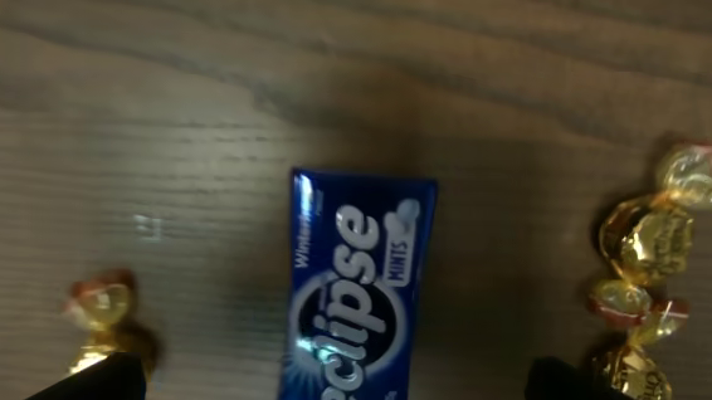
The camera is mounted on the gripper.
The forward distance from the fingertips along the tool axis to the blue mint pack is 0.4 inches.
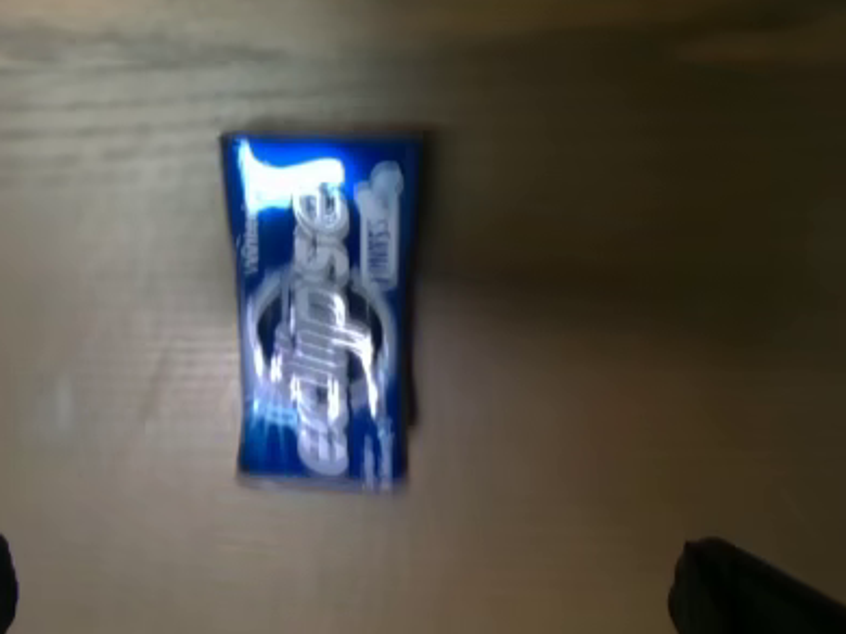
The forward distance from the fingertips along the tool axis to the blue bar located at column 322, row 313 is 2.3 inches.
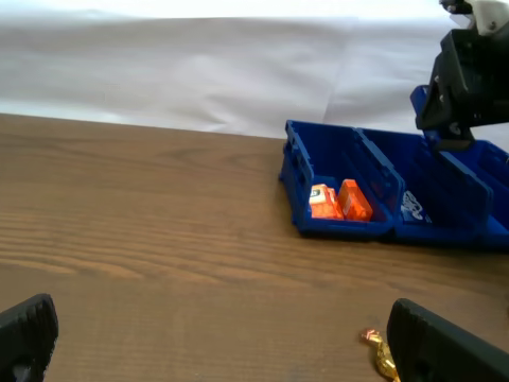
The forward distance from the fingertips along the tool axis to the orange boxes located at column 339, row 202 is 12.2 inches.
